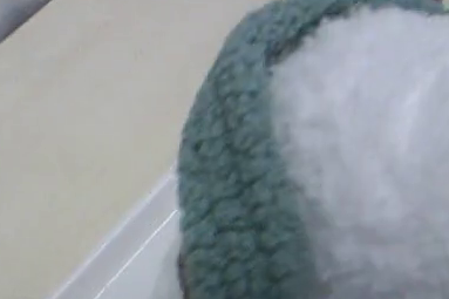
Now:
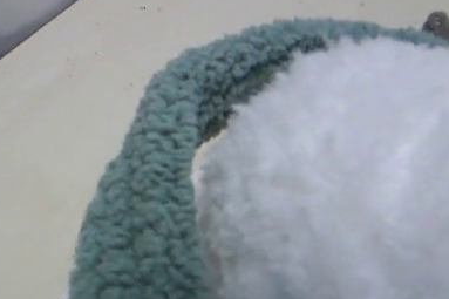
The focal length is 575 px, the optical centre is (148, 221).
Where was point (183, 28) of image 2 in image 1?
out of view
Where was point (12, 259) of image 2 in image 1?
[42, 214]
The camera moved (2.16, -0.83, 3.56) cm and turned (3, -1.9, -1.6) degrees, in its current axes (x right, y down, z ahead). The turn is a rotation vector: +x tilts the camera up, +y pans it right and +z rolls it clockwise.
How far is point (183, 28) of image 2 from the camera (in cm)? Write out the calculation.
Same point in image 1: out of view, so can't triangulate
Estimated depth ≈ 40.8 cm
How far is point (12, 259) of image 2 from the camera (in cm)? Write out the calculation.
Same point in image 1: (42, 214)
Lens distortion: small
Without the rotation = (42, 214) rotated by (-3, 1.9, 1.6) degrees = (61, 241)
Shift in x = 61 − 12 = 49 px
Pixels from centre = 61 − 148 = -87 px
Depth = (focal length × move right − pixels from centre × move ahead) / shift = (575 × 2.16 − (-87) × 3.56) / 49 = (1242 − (-309.72)) / 49 = 1551.72 / 49 = 31.7 cm
